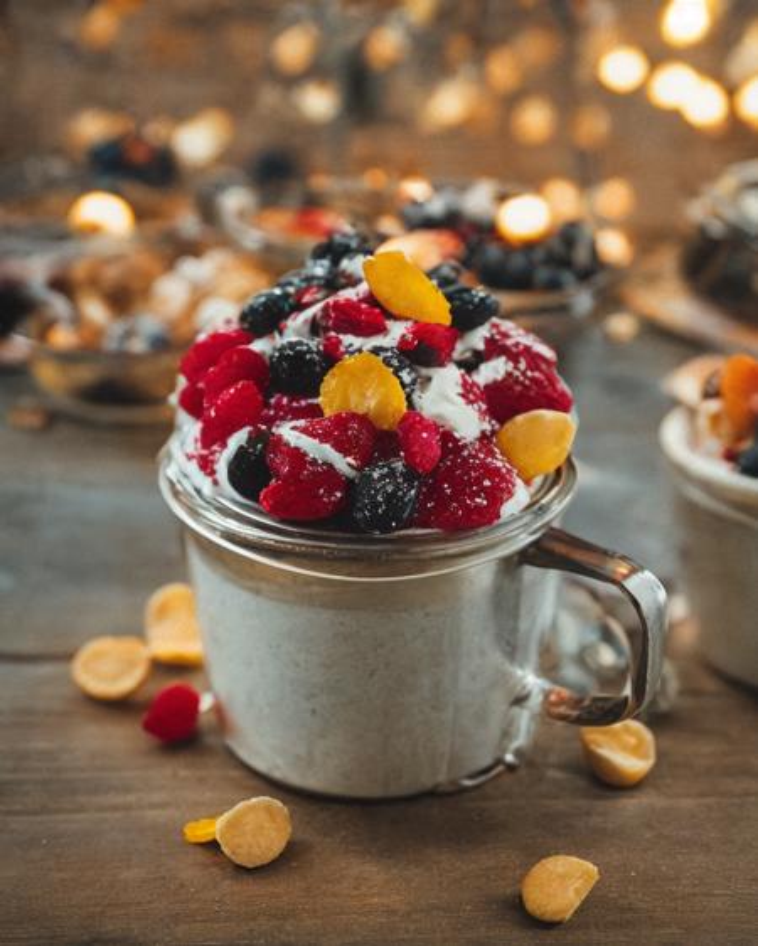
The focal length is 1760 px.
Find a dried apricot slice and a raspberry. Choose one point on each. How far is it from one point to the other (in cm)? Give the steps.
Dried apricot slice: at (405, 288), depth ≈ 39.4 cm
Raspberry: at (465, 487), depth ≈ 38.0 cm
Offset in the image plane ≈ 4.6 cm
Depth offset = 39.4 − 38.0 = 1.4 cm
Distance = √(offset in the image plane² + depth offset²) = √(4.6² + 1.4²) = 4.8 cm
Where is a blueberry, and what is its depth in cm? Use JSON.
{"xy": [384, 497], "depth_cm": 36.8}
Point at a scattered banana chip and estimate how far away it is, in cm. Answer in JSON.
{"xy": [174, 627], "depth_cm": 47.8}
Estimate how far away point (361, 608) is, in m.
0.387
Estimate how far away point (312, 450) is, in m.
0.373
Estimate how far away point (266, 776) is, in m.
0.424
